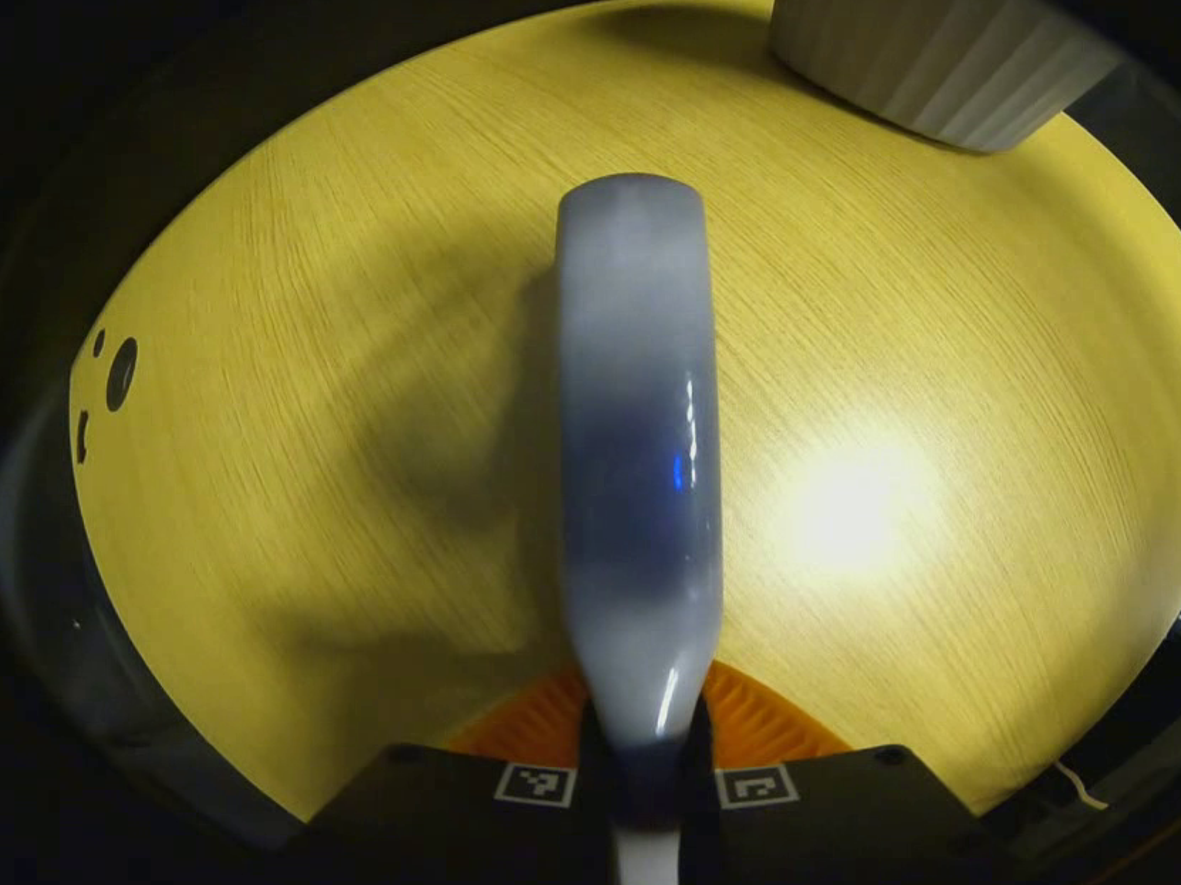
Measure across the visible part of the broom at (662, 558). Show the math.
Actual size ≈ 3.6 cm
Edge pixels: (560, 560), (722, 557)
Size in the image = √((722 - 560)² + (560 - 557)²) = 162 px
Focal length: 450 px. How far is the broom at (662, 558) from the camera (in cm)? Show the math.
Depth = focal length · actual size / size in the image = 450 · 3.6 / 162 = 10.0 cm
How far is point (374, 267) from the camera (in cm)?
13.6
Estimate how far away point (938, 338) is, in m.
0.14
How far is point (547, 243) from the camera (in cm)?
14.0
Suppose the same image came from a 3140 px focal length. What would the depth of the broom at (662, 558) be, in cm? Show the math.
Depth = focal length · actual size / size in the image = 3140 · 3.6 / 162 = 69.8 cm
